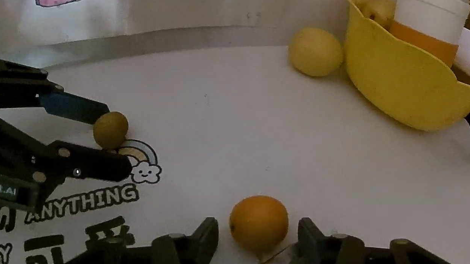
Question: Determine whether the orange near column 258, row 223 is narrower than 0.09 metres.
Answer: yes

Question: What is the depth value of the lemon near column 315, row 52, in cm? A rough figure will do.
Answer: 28 centimetres

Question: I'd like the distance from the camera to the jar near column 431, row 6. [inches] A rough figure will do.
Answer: 8 inches

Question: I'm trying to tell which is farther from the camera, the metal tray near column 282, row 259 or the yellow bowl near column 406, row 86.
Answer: the yellow bowl

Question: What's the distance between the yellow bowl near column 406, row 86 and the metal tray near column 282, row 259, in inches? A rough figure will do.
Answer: 8 inches

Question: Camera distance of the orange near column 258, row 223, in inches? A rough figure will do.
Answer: 6 inches

